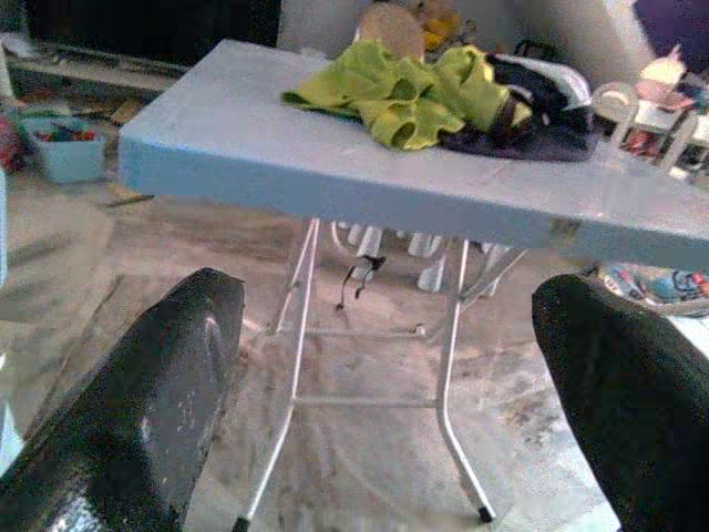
<question>Hey, which is nearer the camera, the white folding table seen at (278, 155) or the spot at pixel (545, 425)?</question>
<answer>Of the spot at pixel (545, 425) and the white folding table seen at (278, 155), the one nearer the lens is the white folding table seen at (278, 155).</answer>
<question>how far away is the white folding table seen at (278, 155) from the spot at pixel (447, 67)
In mm, please.</question>
<answer>The Euclidean distance from the spot at pixel (447, 67) to the white folding table seen at (278, 155) measures 278 millimeters.</answer>
<question>For this image, determine the depth of the spot at pixel (447, 67). In mm, please.</question>
<answer>Seen from the camera, the spot at pixel (447, 67) lies at a depth of 510 millimeters.</answer>
<question>Work out how far the spot at pixel (205, 79) is from the spot at pixel (493, 237). In mm, please.</question>
<answer>In the real scene, the spot at pixel (205, 79) and the spot at pixel (493, 237) are separated by 363 millimeters, point to point.</answer>
<question>Compared with the spot at pixel (205, 79), is the spot at pixel (556, 468) closer to the camera?</question>
<answer>no</answer>
<question>Depth of the spot at pixel (374, 390) from the viewer, in mm?</question>
<answer>The spot at pixel (374, 390) appears at a camera distance of 1149 millimeters.</answer>
<question>Measured from the camera, is the spot at pixel (493, 237) farther than the spot at pixel (620, 511)?</question>
<answer>yes</answer>
